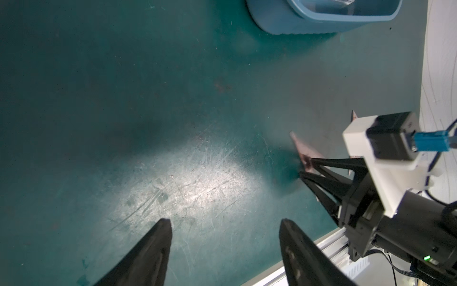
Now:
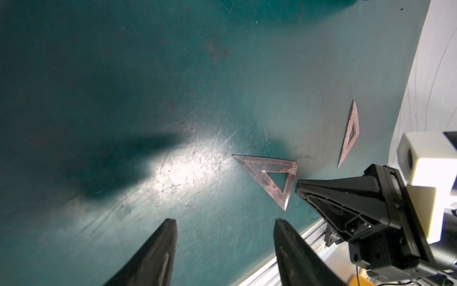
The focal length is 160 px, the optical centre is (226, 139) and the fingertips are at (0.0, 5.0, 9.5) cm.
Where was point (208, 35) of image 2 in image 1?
[215, 78]
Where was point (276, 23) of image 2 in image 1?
[266, 62]
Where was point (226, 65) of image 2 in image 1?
[229, 96]
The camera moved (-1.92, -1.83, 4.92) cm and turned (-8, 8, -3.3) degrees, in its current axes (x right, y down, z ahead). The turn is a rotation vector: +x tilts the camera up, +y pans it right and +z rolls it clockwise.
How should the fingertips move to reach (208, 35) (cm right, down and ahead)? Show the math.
Match in image 1: (215, 78)
Lens distortion: small
Without the rotation = (215, 78) rotated by (8, -8, 3.3) degrees = (195, 48)
Disparity in x = 195 - 208 = -13 px
Pixels from centre = 195 - 226 = -31 px
Depth = (focal length * move right - pixels from centre * move ahead) / disparity = (160 * (-1.92) - (-31) * 4.92) / (-13) = (-307.2 - (-152.52)) / (-13) = -154.68 / (-13) = 11.9 cm
Right of the camera ≈ -1.3 cm
Down from the camera ≈ -7.2 cm
From the fingertips = (right, down, depth) - fingertips = (-1.3, -7.2, 11.9) - (0.0, 5.0, 9.5) = (-1.3, -12.2, 2.4) cm
Between the fingers? no
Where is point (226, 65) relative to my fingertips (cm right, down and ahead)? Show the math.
Match in image 1: (229, 96)
Lens distortion: small
Without the rotation = (229, 96) rotated by (8, -8, 3.3) degrees = (209, 70)
Disparity in x = 209 - 226 = -17 px
Pixels from centre = 209 - 226 = -17 px
Depth = (focal length * move right - pixels from centre * move ahead) / disparity = (160 * (-1.92) - (-17) * 4.92) / (-17) = (-307.2 - (-83.64)) / (-17) = -223.56 / (-17) = 13.2 cm
Right of the camera ≈ 0.0 cm
Down from the camera ≈ -5.6 cm
From the fingertips = (right, down, depth) - fingertips = (0.0, -5.6, 13.2) - (0.0, 5.0, 9.5) = (0.0, -10.6, 3.7) cm
Between the fingers? no
